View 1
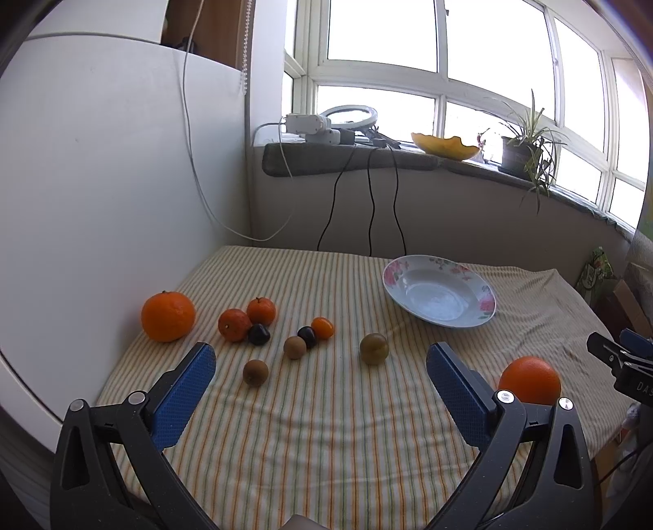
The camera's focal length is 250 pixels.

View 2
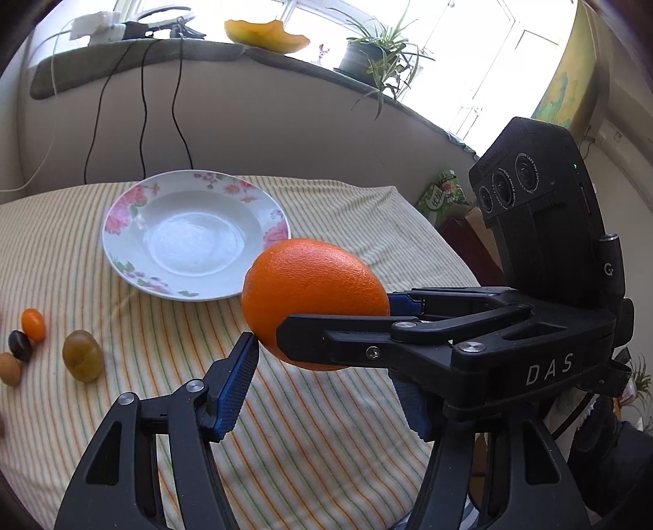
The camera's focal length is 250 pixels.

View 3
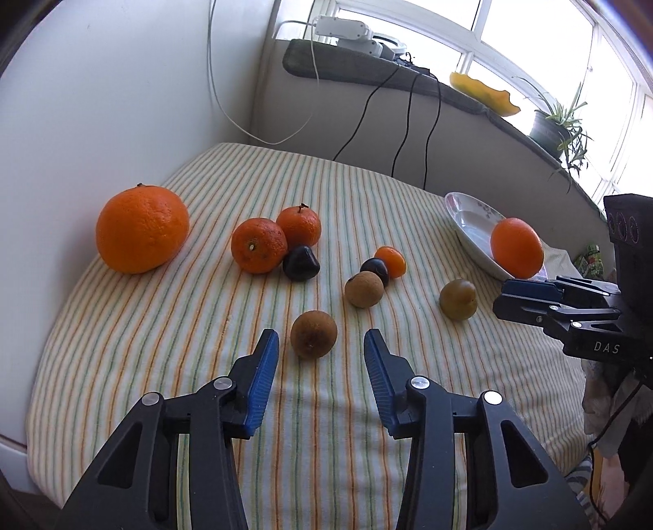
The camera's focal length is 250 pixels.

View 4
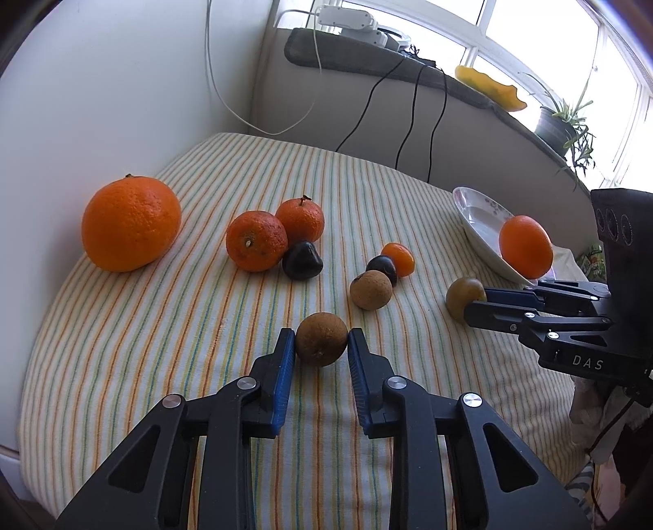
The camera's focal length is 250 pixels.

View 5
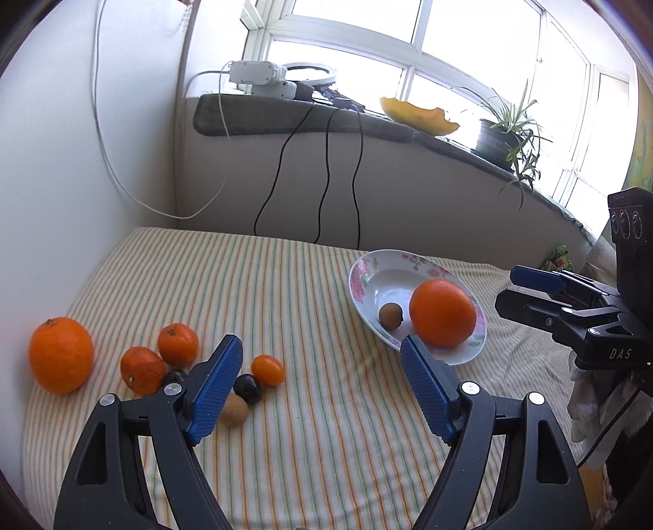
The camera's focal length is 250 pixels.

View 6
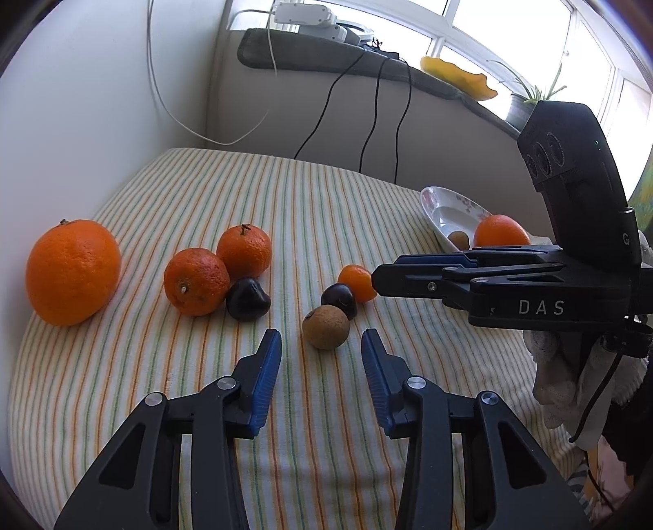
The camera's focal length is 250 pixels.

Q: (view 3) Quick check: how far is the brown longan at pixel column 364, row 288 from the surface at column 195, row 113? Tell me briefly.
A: 11.4 inches
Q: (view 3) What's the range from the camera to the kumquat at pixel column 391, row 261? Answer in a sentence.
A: The kumquat at pixel column 391, row 261 sits about 7.6 inches away.
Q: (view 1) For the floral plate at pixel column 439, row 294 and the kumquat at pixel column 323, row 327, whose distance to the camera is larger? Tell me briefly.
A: Probably the floral plate.
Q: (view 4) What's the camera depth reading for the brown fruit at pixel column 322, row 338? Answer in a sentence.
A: The camera is 4.3 inches from the brown fruit at pixel column 322, row 338.
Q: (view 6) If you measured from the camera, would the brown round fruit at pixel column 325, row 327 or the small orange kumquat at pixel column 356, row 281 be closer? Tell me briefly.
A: The brown round fruit, by the look of it.
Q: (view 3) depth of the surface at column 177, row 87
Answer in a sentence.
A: I'd say 7.1 inches.
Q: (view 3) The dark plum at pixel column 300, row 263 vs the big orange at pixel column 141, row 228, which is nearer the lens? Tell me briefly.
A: Looks like the big orange.
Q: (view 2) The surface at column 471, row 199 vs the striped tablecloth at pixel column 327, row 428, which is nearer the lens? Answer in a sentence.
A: Pretty sure it's the striped tablecloth at pixel column 327, row 428.
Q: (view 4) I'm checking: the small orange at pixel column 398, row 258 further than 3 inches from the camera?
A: yes
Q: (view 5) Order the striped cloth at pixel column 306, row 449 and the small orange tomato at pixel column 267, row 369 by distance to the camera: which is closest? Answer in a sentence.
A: I'd say the striped cloth.
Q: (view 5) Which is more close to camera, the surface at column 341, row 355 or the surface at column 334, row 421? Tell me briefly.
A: The surface at column 334, row 421, I think.
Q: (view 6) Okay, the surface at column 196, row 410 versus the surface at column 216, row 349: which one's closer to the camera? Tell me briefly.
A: Going with the surface at column 196, row 410.
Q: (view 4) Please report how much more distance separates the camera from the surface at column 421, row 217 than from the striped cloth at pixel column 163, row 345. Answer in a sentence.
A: I'd say 5.9 inches.
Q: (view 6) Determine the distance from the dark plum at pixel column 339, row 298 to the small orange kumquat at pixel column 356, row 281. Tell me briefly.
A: 0.9 inches
